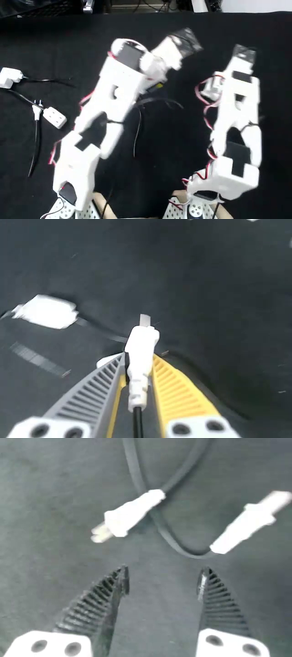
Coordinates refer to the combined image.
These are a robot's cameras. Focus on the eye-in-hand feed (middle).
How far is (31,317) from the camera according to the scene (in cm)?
28.3

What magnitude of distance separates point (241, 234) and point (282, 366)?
0.148 meters

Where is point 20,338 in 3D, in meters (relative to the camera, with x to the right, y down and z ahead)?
(-0.169, 0.017, 0.292)

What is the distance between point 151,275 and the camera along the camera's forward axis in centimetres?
24.2

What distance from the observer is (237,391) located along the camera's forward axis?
0.775ft

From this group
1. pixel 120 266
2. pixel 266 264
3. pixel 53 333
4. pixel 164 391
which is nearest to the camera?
pixel 164 391

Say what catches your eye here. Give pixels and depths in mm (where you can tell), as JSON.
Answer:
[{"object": "white two-prong plug", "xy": [142, 340]}, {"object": "white socket block", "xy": [46, 311], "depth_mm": 253}]

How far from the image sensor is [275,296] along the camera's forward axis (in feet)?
0.715

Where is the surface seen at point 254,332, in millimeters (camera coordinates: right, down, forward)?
(123, 6, 226)

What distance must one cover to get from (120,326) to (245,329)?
14.2 cm

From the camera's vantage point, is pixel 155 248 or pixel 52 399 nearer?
pixel 155 248

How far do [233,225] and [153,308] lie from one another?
121 mm

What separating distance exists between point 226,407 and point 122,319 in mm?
160

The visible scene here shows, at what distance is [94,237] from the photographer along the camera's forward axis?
0.252 m

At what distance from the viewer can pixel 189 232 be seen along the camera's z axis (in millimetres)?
228

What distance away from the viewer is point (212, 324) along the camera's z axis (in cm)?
23.4

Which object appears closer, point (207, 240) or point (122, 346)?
point (207, 240)

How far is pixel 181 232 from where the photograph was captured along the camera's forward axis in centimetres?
23.0
